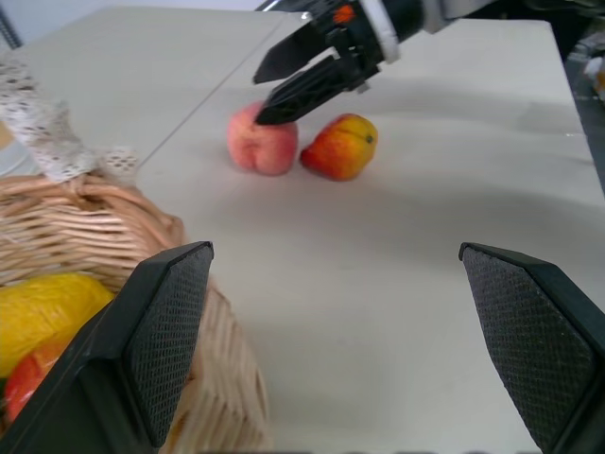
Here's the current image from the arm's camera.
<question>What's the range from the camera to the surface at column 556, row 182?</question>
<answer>29.9 cm</answer>
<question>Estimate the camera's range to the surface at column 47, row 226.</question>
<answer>18.6 cm</answer>
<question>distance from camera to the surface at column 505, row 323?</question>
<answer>8.2 cm</answer>
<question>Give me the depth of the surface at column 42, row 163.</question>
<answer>14.9 cm</answer>
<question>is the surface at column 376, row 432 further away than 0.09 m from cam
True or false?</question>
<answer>True</answer>
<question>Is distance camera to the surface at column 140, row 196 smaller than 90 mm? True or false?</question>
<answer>False</answer>
